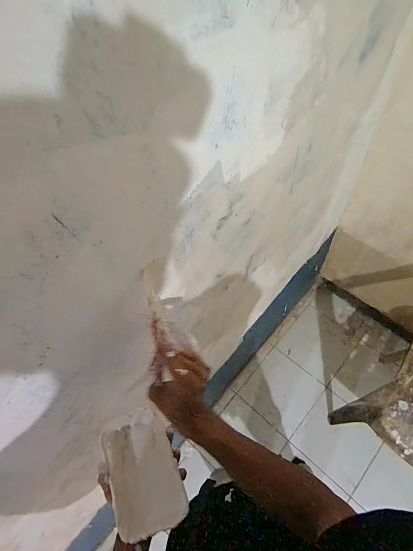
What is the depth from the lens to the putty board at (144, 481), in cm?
50.6
